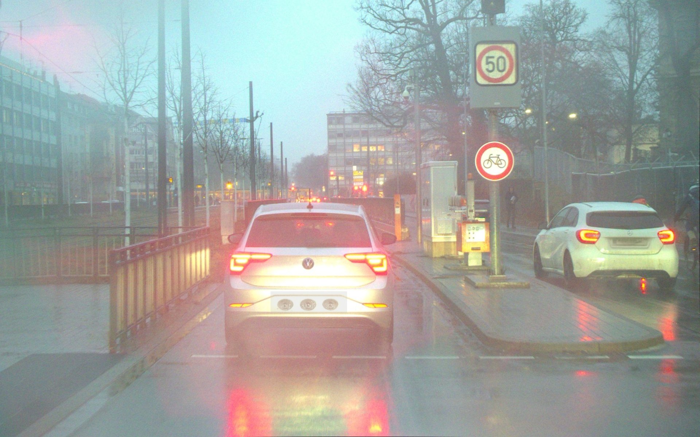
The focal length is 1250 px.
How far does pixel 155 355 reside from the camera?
11.7m

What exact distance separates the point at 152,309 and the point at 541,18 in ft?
26.9

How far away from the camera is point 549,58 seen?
1888cm

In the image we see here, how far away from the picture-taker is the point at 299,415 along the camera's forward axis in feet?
38.0

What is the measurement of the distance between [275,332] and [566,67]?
8.96 m

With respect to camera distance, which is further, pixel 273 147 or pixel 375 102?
pixel 375 102

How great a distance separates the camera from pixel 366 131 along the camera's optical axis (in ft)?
62.8

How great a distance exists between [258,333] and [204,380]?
26.0 inches

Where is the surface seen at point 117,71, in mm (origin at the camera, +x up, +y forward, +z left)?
(2746, 24274, 4479)

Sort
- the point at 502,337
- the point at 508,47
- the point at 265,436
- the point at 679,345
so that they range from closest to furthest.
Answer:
the point at 679,345 → the point at 265,436 → the point at 502,337 → the point at 508,47

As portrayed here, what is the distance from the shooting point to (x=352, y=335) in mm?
11596

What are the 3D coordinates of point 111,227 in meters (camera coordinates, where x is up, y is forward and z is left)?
(-0.22, 21.01, 3.97)

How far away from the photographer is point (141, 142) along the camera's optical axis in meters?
24.3

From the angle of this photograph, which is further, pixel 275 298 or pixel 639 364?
pixel 275 298

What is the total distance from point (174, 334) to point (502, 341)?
3720 millimetres

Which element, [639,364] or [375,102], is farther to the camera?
[375,102]

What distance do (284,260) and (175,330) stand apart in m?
2.90

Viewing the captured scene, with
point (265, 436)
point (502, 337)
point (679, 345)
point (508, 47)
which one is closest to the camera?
point (679, 345)

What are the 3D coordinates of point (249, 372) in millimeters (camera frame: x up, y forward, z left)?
(-1459, 11556, 907)

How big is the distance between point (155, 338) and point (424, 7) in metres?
7.87

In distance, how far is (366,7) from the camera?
1892cm

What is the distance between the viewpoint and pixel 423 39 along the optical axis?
62.1 feet

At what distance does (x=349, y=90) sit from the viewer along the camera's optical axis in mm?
19105
